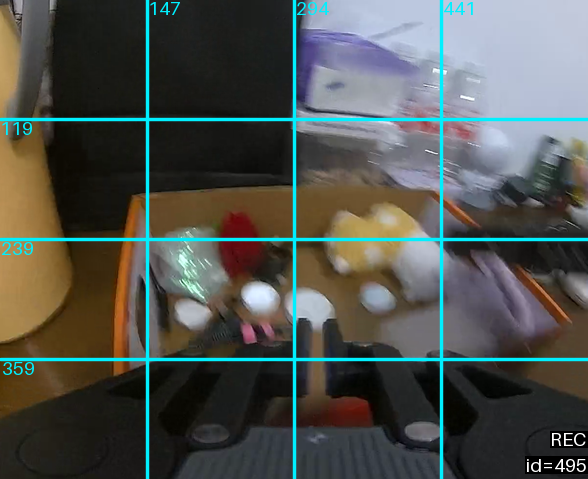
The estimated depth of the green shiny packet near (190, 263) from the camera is twenty-eight centimetres.
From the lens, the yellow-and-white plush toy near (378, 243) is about thirty-four centimetres away.
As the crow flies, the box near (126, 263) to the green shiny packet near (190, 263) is six centimetres.
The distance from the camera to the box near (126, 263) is twenty-three centimetres.
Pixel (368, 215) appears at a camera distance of thirty-nine centimetres.
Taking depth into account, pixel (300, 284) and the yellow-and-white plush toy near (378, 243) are eight centimetres apart.
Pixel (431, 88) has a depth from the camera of forty-six centimetres.
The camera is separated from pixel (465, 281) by twenty-nine centimetres.
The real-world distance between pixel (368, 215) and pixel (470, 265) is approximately thirteen centimetres.
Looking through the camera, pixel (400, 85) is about thirty-two centimetres away.
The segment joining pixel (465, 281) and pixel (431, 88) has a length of thirty-one centimetres.
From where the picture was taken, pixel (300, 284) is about thirty-four centimetres away.
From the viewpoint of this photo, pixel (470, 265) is twenty-nine centimetres away.
